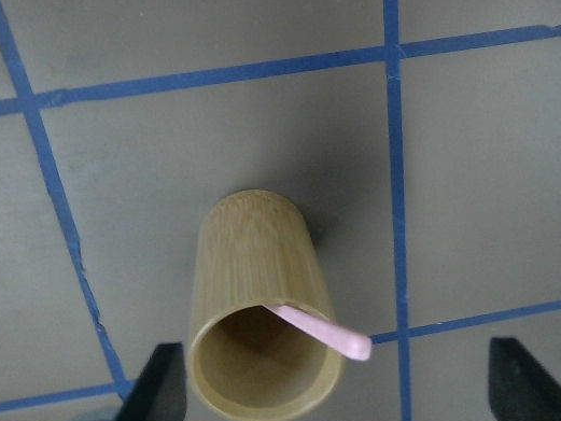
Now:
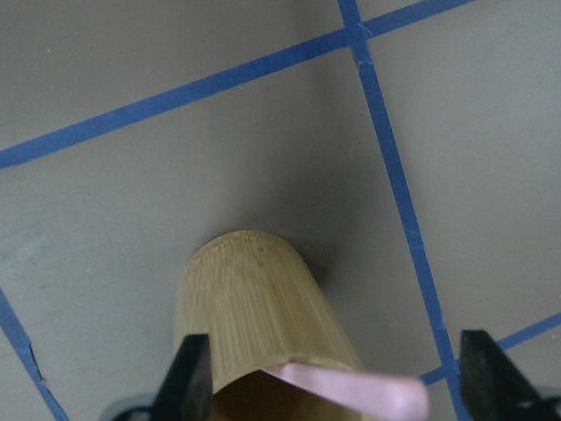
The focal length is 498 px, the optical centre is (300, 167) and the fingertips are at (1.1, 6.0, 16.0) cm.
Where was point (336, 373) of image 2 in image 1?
[318, 321]
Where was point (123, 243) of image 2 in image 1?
[167, 179]
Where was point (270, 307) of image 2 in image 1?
[277, 260]
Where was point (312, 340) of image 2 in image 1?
[304, 292]
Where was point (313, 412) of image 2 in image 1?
[292, 341]
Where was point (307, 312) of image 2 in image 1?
[303, 270]
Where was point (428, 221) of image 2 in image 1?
[413, 215]
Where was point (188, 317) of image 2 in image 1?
[213, 252]
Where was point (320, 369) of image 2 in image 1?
[306, 315]
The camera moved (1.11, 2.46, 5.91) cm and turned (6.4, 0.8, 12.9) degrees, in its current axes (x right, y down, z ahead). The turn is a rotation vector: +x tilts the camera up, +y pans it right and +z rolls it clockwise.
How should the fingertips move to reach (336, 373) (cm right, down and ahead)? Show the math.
In image 1: (318, 321)
Lens distortion: small
With the camera's turn undone = (318, 321) rotated by (-6.4, -0.8, -12.9) degrees = (353, 376)
Parallax in x = 353 - 336 = 17 px
Pixels from centre = 353 - 300 = 53 px
Depth = (focal length × move right - pixels from centre × move ahead) / parallax = (498 × 1.11 - 53 × 5.91) / 17 = (552.78 - 313.23) / 17 = 239.55 / 17 = 14.1 cm
Right of the camera = (x - centre x) × depth / focal length = (336 - 300) × 14.1 / 498 = 1.0 cm
Down from the camera = (y - centre y) × depth / focal length = (373 - 167) × 14.1 / 498 = 5.8 cm
Offset = (right, down, depth) - fingertips = (1.0, 5.8, 14.1) - (1.1, 6.0, 16.0) = (-0.1, -0.2, -1.9) cm
Between the fingers? yes
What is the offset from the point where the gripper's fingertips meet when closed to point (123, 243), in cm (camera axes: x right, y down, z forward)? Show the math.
In image 1: (167, 179)
Lens distortion: small
With the camera's turn undone = (167, 179) rotated by (-6.4, -0.8, -12.9) degrees = (170, 266)
Parallax in x = 170 - 123 = 47 px
Pixels from centre = 170 - 300 = -130 px
Depth = (focal length × move right - pixels from centre × move ahead) / parallax = (498 × 1.11 - (-130) × 5.91) / 47 = (552.78 - (-768.3)) / 47 = 1321.08 / 47 = 28.1 cm
Right of the camera = (x - centre x) × depth / focal length = (123 - 300) × 28.1 / 498 = -10.0 cm
Down from the camera = (y - centre y) × depth / focal length = (243 - 167) × 28.1 / 498 = 4.3 cm
Offset = (right, down, depth) - fingertips = (-10.0, 4.3, 28.1) - (1.1, 6.0, 16.0) = (-11.1, -1.7, 12.1) cm
Between the fingers? no
